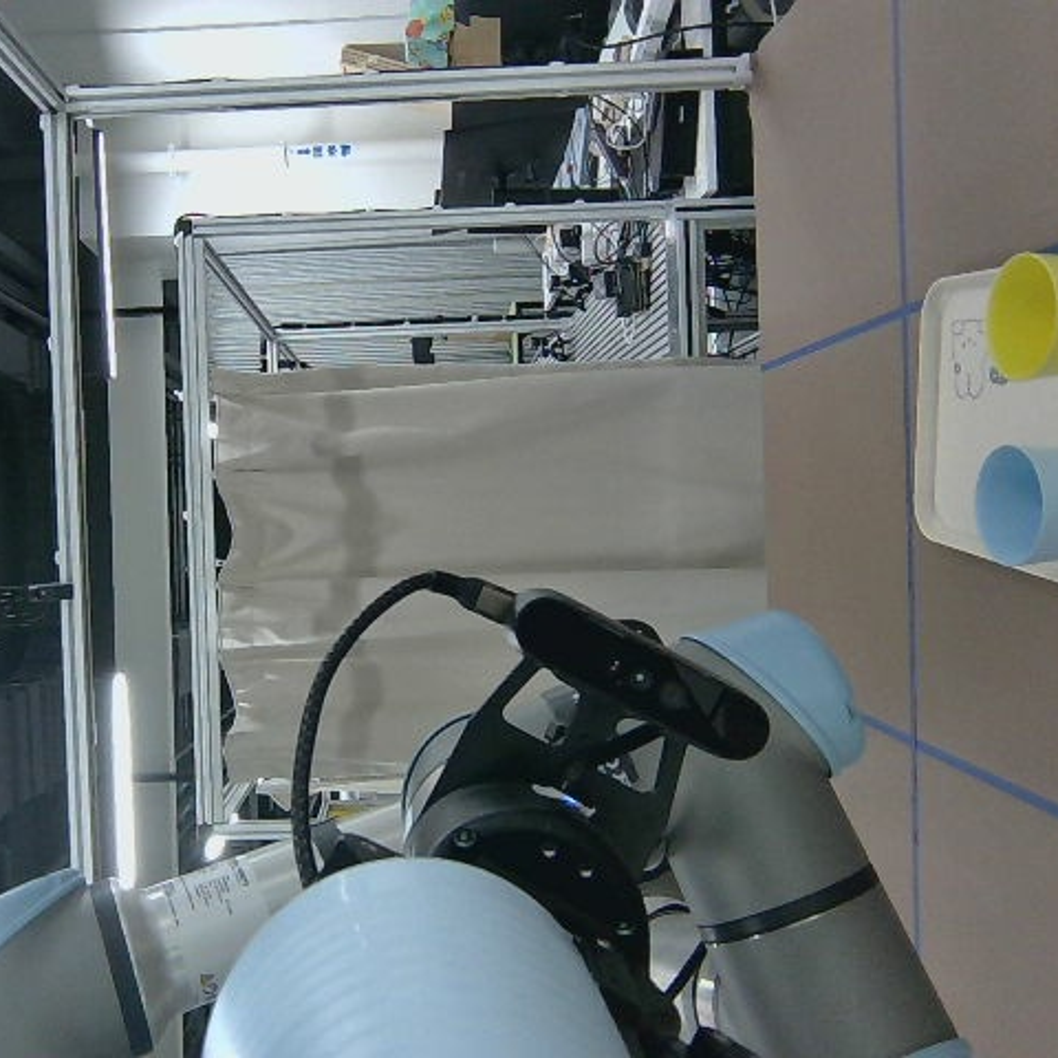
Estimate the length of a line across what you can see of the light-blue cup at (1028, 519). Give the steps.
Real size ≈ 7.0 cm
Endpoints: (1028, 448), (1028, 563)
Size in pixels = 563 - 448 = 115 px
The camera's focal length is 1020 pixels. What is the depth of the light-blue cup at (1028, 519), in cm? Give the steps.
Depth = focal length × real size / size in pixels = 1020 × 7.0 / 115 = 62.1 cm
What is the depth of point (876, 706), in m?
1.020
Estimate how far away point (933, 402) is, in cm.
88.1
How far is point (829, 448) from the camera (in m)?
1.119
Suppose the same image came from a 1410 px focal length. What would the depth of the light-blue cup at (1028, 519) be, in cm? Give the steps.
Depth = focal length × real size / size in pixels = 1410 × 7.0 / 115 = 85.8 cm
